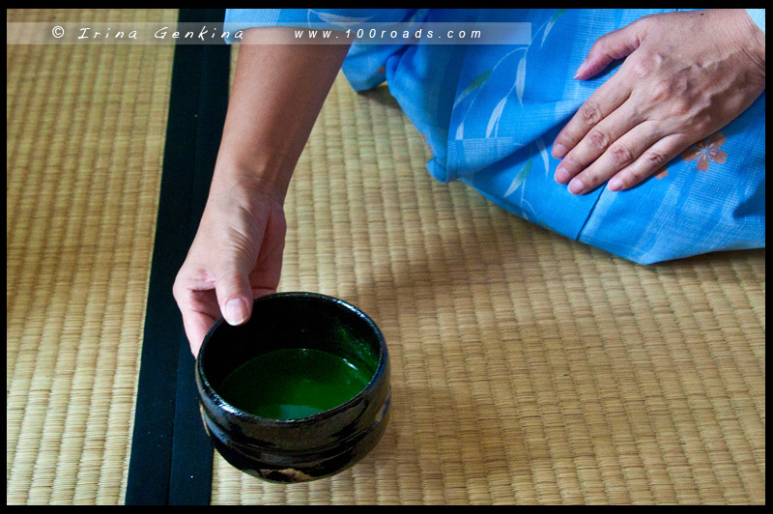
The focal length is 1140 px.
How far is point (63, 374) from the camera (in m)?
0.858
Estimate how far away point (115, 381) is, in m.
0.858
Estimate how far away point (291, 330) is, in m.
0.795
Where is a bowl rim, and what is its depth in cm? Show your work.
Location: (295, 420)
Edges: (200, 391), (386, 343)
Apparent size = √((386 - 200)² + (391 - 343)²) = 192 px
Physical size ≈ 12.0 cm
Distance from the camera = focal length · physical size / apparent size = 1140 · 12.0 / 192 = 71.2 cm
